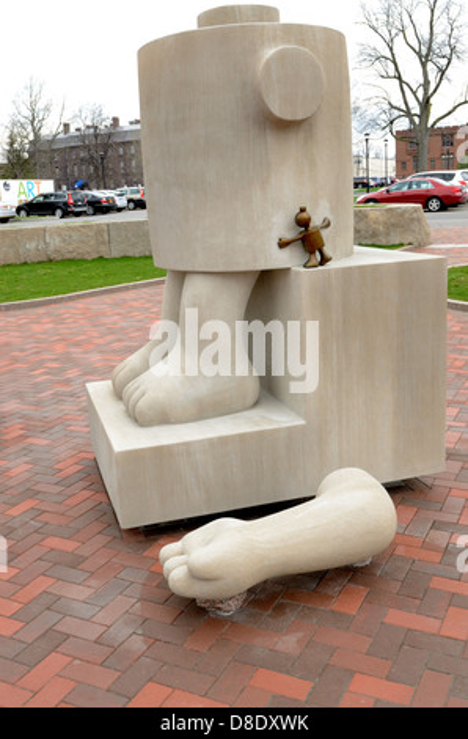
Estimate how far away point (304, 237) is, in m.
3.417
